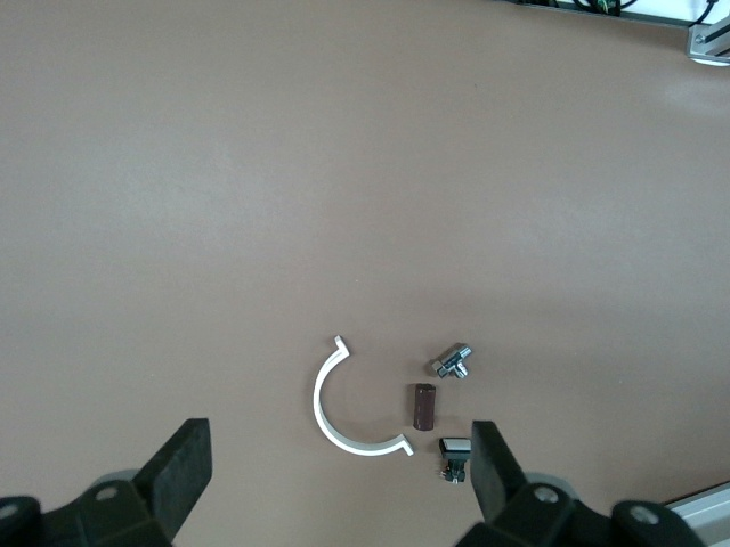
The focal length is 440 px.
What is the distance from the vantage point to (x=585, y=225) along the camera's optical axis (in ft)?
2.111

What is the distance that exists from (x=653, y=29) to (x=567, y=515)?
0.763 m

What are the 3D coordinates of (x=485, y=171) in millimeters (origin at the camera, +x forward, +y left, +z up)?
(628, -166, 152)

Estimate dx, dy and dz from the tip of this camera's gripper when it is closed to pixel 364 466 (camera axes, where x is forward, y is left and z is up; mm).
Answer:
(484, -4, -215)

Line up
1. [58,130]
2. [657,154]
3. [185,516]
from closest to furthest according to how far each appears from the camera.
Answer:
[185,516]
[58,130]
[657,154]

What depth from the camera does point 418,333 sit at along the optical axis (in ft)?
2.097

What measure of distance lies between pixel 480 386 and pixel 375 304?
19.9 cm

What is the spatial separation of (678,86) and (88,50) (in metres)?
0.824

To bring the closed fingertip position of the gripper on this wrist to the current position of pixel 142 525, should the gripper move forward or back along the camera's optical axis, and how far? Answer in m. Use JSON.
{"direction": "back", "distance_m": 0.077}

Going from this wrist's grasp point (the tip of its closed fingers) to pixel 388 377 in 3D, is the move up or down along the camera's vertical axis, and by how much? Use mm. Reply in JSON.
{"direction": "down", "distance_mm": 82}

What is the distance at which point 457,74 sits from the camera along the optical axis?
2.023 feet

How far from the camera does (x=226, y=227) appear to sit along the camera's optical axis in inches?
24.03

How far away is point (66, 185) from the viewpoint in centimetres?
59.2

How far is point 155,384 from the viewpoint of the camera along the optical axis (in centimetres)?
62.0

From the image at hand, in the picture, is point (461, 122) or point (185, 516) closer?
point (185, 516)

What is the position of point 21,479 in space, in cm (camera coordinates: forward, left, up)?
(61.9, 48.9, -28.3)

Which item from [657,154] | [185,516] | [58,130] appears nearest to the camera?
[185,516]

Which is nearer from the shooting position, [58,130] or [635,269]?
[58,130]

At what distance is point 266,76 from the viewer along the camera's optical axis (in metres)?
0.599

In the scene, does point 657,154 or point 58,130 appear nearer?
point 58,130

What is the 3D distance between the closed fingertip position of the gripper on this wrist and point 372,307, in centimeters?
46.8

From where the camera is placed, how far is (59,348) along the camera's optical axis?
608 mm

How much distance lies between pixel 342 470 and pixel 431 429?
14.5 centimetres

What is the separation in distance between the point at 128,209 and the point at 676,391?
0.848 meters

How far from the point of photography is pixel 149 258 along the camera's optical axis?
1.991ft

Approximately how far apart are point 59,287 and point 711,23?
0.993 meters

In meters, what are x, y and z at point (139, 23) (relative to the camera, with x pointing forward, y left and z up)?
(0.584, 0.305, 0.341)
